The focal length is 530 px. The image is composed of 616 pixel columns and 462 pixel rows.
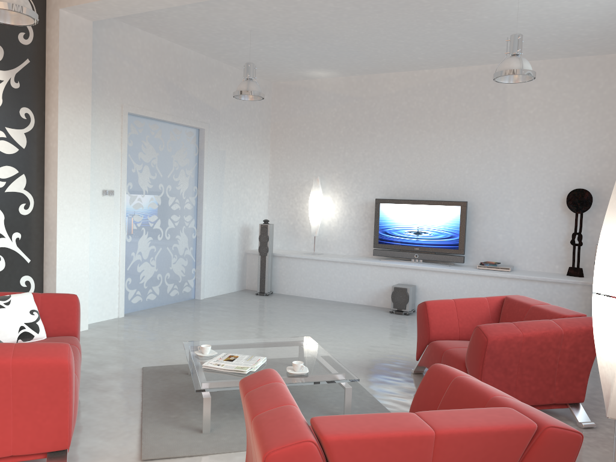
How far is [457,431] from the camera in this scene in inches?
70.6

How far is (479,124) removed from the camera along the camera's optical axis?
7577 millimetres

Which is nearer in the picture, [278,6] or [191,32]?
[278,6]

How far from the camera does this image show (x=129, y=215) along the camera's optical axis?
6622mm

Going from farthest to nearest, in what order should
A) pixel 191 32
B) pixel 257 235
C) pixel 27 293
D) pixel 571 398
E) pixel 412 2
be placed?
pixel 257 235 > pixel 191 32 > pixel 412 2 > pixel 27 293 > pixel 571 398

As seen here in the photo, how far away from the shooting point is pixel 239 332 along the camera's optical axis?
19.4 ft

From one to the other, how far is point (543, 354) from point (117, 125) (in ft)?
16.7

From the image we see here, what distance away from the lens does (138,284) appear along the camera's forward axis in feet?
22.4

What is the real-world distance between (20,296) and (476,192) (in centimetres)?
593

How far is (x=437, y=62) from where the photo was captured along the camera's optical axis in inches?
294

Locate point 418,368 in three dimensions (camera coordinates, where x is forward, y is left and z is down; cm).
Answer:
(467, -97, 120)

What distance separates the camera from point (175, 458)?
3.03 meters

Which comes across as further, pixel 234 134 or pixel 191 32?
pixel 234 134

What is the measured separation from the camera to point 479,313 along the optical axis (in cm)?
452

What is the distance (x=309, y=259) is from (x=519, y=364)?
4862 mm

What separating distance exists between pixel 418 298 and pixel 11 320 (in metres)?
5.18

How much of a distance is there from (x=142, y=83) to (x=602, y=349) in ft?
18.9

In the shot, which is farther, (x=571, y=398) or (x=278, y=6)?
(x=278, y=6)

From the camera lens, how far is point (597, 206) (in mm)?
6919

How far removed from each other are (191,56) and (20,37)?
99.2 inches

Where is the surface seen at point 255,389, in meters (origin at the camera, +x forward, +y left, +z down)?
(2.29, 0.23, 0.68)

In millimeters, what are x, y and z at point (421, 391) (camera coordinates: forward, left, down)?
(2676, -569, 807)

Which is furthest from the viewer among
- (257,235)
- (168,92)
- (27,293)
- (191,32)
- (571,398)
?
(257,235)
